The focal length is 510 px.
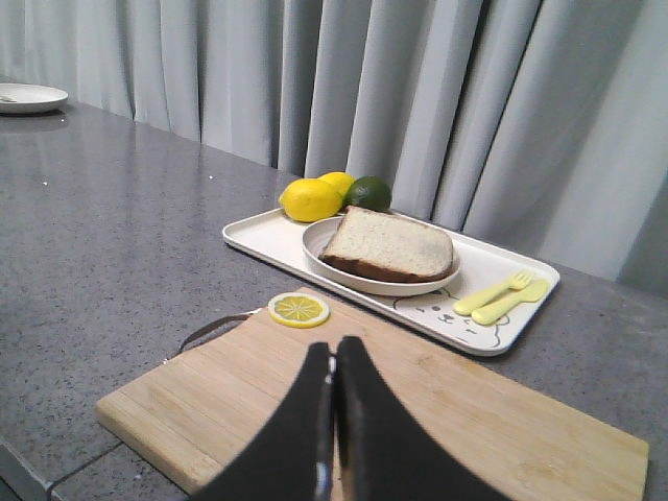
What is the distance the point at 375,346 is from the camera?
45.4 cm

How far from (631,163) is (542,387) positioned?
0.368 metres

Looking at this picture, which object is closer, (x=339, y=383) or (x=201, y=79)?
(x=339, y=383)

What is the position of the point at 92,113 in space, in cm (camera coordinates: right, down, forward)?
(-56.9, -29.9, 123.7)

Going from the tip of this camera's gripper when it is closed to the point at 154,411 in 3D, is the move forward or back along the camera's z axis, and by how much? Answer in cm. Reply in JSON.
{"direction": "forward", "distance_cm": 23.4}

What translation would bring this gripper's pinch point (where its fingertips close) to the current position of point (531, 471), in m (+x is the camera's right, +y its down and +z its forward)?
(0.130, 0.122, 0.226)

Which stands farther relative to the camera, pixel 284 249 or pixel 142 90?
pixel 142 90

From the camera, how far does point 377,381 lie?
9.2cm

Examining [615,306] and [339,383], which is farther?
[615,306]

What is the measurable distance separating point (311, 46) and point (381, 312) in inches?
22.78

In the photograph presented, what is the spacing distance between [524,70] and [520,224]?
0.228 m

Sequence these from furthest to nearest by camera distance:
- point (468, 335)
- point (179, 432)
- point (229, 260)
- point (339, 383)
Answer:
point (229, 260)
point (468, 335)
point (179, 432)
point (339, 383)

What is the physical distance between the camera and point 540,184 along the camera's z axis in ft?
2.503

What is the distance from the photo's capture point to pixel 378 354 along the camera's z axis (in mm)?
443

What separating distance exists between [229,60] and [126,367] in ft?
2.406

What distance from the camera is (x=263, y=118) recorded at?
0.991 m

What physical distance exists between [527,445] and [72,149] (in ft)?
2.913

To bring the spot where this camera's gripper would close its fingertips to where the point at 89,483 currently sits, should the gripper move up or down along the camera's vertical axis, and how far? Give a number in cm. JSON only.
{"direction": "down", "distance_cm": 11.7}

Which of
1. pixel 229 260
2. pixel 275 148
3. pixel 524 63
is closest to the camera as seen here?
pixel 229 260

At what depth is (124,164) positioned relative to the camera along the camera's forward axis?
896 mm

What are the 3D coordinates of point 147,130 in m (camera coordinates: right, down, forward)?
(-0.404, -0.237, 1.139)

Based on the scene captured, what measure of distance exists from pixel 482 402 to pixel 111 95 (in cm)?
116.2

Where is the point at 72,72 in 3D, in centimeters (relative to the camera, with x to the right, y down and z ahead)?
(-65.5, -42.1, 131.6)

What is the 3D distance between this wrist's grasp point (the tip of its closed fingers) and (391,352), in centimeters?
34.3

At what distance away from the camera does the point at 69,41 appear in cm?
128.4

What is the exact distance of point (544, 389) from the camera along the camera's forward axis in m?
0.456

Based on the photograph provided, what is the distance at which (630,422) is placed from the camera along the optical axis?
430 mm
